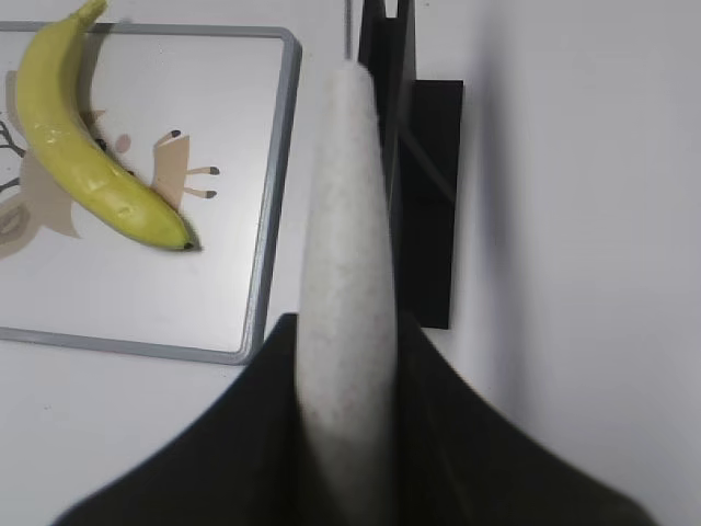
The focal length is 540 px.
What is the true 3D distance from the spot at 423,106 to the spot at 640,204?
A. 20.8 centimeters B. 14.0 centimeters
B
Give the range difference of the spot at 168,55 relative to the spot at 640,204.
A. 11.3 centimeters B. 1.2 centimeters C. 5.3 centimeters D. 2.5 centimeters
C
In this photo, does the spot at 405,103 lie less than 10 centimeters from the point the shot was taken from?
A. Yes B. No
B
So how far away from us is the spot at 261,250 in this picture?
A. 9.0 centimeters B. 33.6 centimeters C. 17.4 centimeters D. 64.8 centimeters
B
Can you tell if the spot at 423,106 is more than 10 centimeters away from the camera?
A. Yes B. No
A
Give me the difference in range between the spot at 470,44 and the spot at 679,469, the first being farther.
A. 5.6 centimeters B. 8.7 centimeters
A
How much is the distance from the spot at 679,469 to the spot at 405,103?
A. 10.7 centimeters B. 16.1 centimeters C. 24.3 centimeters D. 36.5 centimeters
C
